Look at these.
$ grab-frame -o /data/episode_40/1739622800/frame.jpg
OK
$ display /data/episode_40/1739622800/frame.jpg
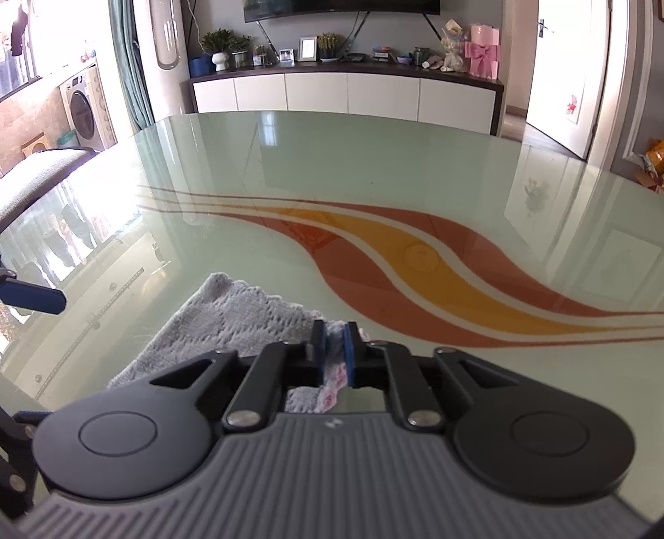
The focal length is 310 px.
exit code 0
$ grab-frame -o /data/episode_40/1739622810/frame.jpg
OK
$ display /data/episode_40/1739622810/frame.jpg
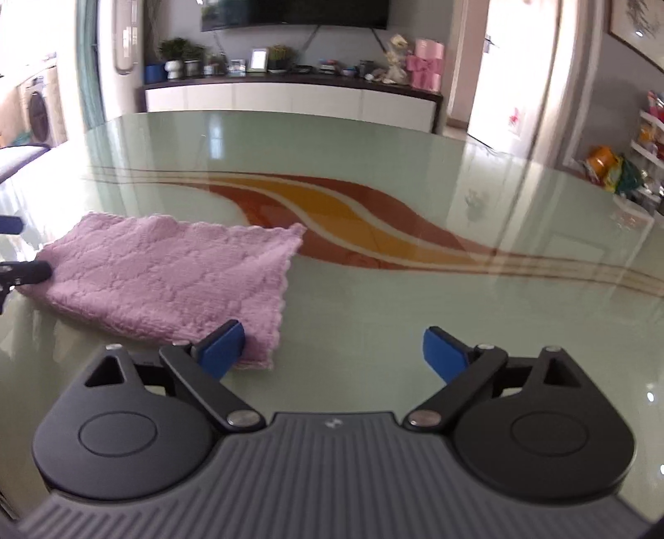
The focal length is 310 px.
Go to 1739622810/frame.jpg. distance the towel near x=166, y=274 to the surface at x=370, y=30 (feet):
6.2
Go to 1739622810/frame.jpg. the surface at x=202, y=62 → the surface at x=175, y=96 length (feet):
1.1
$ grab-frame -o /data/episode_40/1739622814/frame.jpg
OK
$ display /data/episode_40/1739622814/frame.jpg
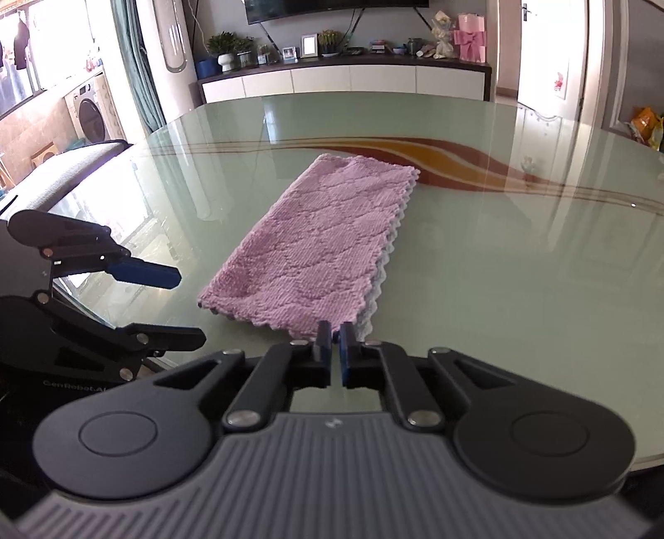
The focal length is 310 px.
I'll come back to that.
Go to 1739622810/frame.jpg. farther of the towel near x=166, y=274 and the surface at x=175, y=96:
surface at x=175, y=96
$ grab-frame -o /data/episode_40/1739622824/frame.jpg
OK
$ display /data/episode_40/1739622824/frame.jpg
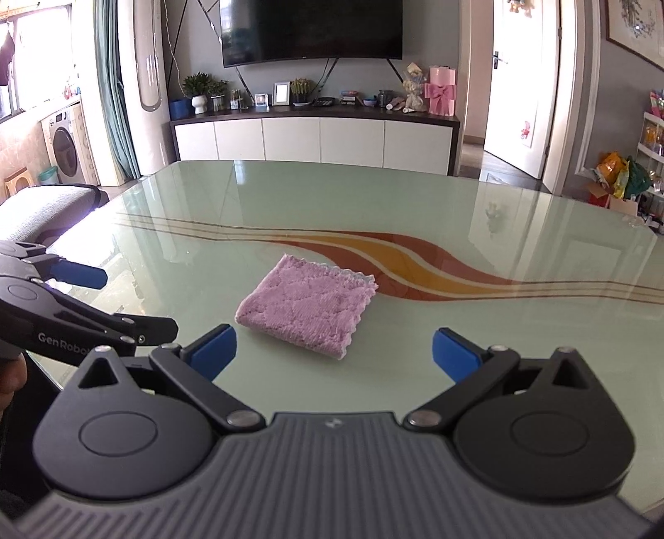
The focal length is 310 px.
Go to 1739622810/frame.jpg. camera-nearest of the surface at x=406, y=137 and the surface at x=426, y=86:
surface at x=406, y=137
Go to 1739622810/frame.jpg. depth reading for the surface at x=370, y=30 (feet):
4.8
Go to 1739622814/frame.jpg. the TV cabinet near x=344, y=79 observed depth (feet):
5.1
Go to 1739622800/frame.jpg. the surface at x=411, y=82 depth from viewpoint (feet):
4.3
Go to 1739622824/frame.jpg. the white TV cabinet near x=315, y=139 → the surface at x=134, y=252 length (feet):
4.9
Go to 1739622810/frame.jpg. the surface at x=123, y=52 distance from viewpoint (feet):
4.6
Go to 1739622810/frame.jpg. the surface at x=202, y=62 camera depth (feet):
5.6
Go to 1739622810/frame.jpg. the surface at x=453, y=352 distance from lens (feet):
0.3
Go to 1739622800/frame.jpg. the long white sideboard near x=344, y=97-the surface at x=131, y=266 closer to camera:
surface at x=131, y=266
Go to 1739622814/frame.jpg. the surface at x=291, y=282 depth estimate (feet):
0.7
